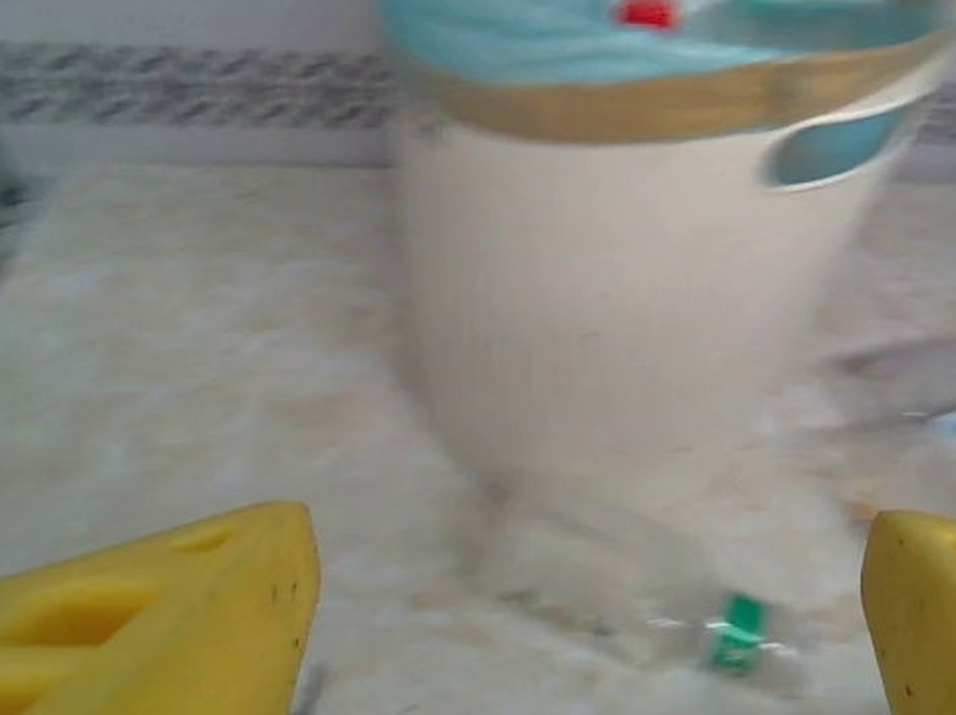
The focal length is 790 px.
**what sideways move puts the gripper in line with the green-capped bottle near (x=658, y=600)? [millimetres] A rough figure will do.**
32 to the right

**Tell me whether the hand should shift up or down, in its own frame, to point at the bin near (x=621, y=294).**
down

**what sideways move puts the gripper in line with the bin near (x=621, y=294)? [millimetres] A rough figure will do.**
12 to the right

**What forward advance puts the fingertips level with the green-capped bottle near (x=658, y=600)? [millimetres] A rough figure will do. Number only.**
187

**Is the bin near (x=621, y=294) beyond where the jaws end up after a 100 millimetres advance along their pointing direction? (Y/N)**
Y.

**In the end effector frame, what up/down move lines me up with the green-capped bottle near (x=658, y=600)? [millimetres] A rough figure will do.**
229 down

